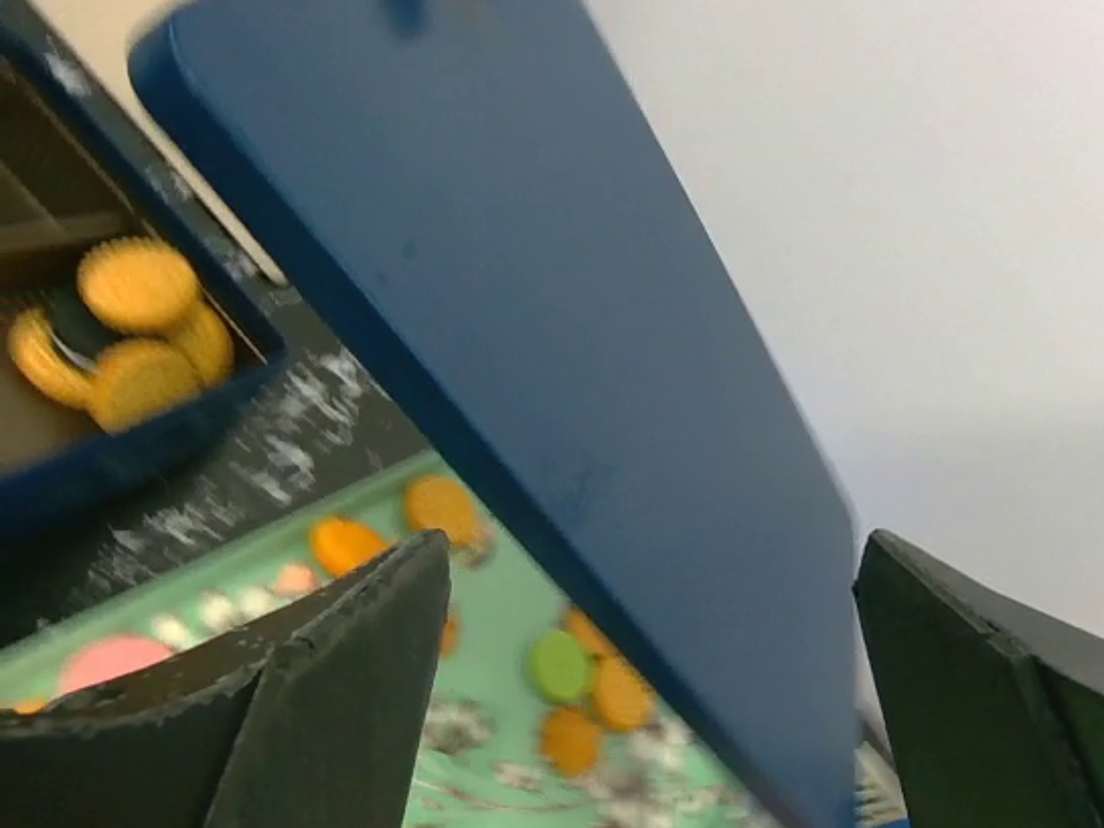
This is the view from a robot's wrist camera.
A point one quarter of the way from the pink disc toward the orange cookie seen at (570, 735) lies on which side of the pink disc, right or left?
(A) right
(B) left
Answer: (A)
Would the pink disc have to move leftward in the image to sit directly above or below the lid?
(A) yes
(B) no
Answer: (B)
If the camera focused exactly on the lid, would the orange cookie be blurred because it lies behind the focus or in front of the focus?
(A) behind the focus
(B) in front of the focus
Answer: (A)
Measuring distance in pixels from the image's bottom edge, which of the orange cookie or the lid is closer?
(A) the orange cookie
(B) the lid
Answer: (A)
